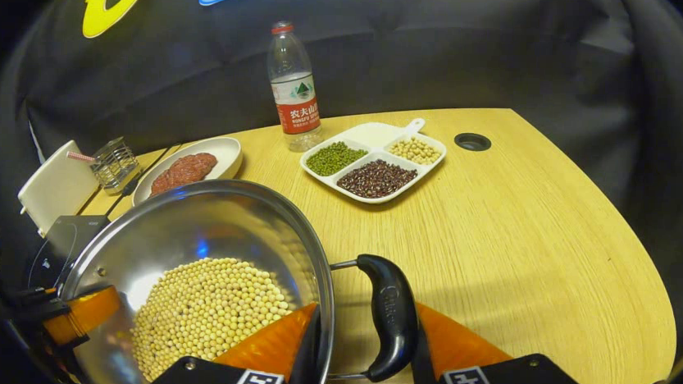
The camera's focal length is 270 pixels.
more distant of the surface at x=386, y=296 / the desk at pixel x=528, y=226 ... the desk at pixel x=528, y=226
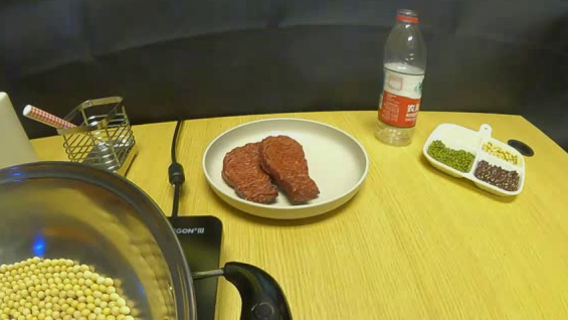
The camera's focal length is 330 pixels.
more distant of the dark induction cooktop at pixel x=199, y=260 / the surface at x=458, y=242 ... the surface at x=458, y=242
